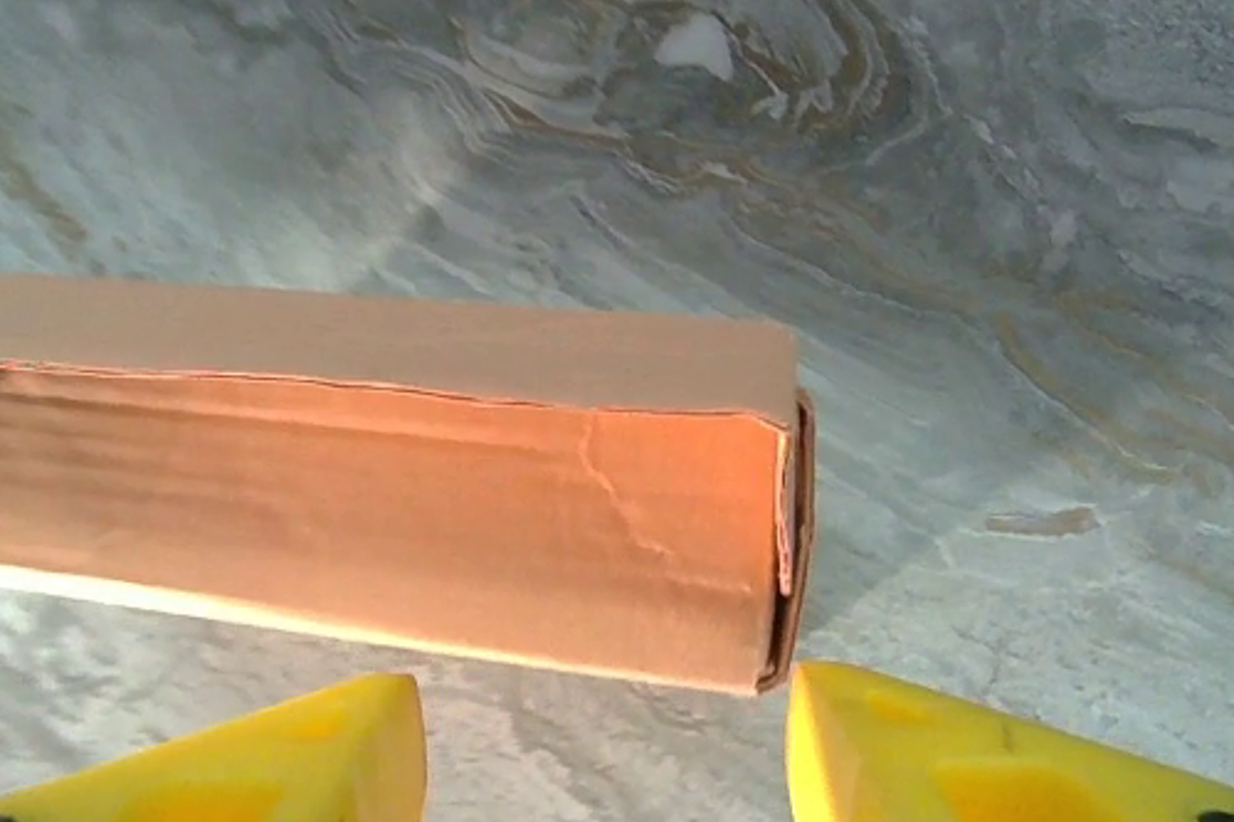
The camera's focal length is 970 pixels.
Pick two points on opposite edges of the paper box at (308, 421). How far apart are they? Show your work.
Physical size ≈ 5.1 cm
Opposite edges: (294, 628), (317, 294)
Apparent size = √((317 − 294)² + (628 − 294)²) = 335 px
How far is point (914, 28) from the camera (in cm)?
25.2
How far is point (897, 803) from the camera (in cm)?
6.5
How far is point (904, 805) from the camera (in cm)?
6.5
